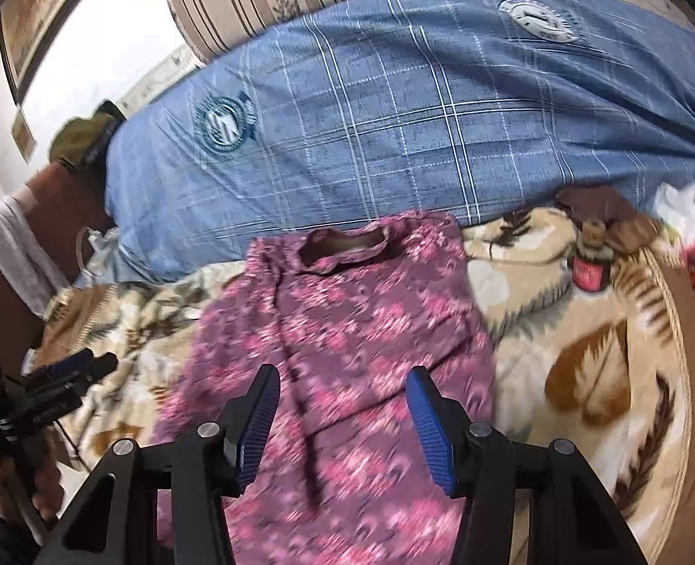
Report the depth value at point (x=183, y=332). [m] 0.495
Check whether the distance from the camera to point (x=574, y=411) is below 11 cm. no
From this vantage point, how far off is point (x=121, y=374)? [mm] 454
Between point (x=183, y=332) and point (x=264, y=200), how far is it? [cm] 28.8
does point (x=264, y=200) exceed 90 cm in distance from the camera no
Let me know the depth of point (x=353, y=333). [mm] 395
